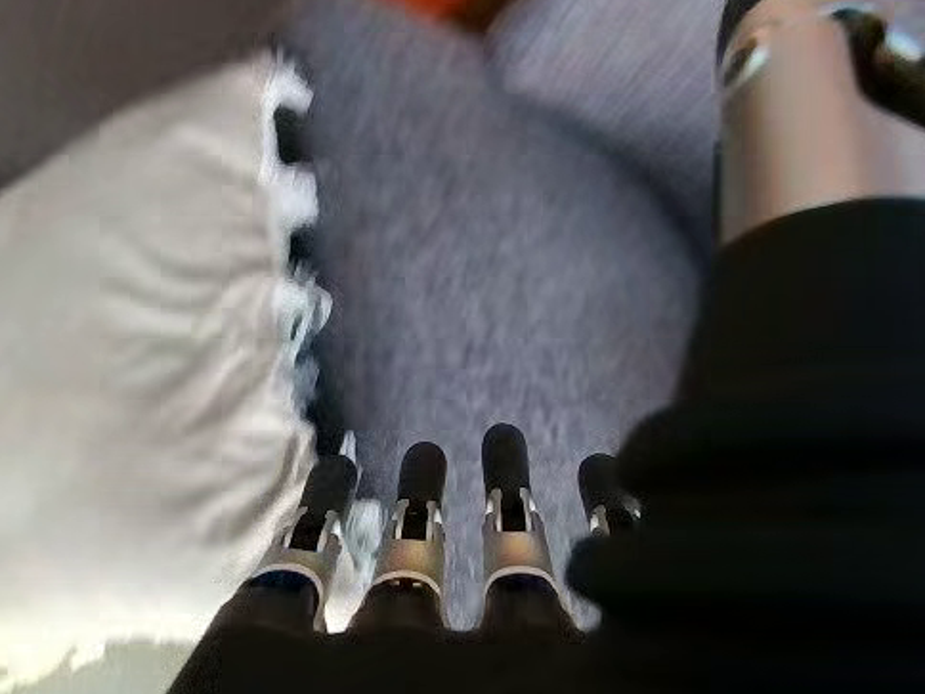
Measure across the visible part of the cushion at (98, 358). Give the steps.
Actual span: about 31.3 cm
Endpoints: (78, 140), (125, 643)
Apparent span = sqrt((125 - 78)^2 + (643 - 140)^2) = 505 px
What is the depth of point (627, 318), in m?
0.54
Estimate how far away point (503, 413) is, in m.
0.39
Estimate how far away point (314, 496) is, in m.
0.12
